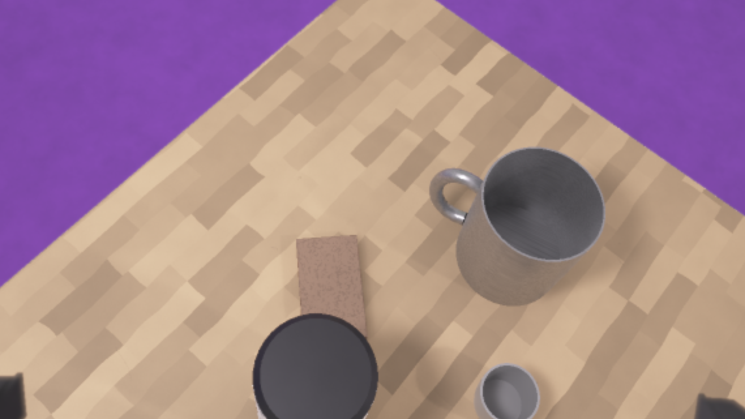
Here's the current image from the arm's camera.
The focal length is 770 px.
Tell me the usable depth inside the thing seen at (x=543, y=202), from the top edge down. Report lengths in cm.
8.7
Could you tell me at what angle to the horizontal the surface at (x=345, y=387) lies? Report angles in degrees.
0
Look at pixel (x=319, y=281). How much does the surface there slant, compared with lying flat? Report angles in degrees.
0
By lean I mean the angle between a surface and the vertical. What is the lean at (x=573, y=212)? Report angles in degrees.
1
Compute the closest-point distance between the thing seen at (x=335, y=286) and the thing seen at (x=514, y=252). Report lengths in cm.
6.0
